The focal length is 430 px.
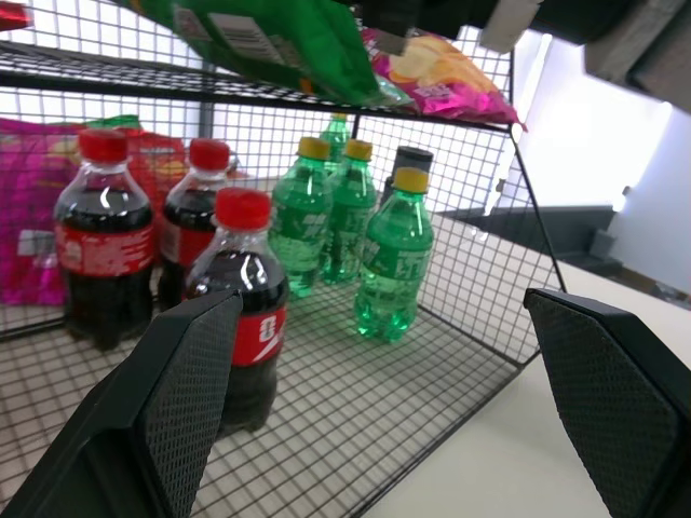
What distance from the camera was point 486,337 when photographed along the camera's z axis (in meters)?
0.446

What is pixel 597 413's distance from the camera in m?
0.075

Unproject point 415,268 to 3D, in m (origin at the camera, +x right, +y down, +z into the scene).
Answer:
(0.063, 0.004, 0.381)

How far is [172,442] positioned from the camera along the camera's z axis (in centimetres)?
6.6

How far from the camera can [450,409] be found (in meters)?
0.333

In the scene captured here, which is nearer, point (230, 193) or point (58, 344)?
point (230, 193)

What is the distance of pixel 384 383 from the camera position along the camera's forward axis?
348mm

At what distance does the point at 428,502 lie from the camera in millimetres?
252

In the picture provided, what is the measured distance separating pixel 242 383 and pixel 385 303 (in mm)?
168

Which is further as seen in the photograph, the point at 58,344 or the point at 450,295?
the point at 450,295

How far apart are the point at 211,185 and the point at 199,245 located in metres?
0.048

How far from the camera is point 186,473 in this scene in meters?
0.070

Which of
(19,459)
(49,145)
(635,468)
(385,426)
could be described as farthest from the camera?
(49,145)

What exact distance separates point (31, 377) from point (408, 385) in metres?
0.274

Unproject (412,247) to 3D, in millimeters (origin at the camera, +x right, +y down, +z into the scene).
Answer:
(60, -14, 372)

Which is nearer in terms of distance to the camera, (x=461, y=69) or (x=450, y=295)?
(x=461, y=69)

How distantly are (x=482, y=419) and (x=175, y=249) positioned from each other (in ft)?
0.898

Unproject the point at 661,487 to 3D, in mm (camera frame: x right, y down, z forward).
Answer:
(46, 33, 61)

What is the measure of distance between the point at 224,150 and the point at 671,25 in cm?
27.0

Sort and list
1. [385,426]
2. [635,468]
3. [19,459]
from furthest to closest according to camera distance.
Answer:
[385,426]
[19,459]
[635,468]

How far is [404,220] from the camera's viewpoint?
0.368 m

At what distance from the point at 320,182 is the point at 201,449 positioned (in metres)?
0.345

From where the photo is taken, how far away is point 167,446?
0.065 meters
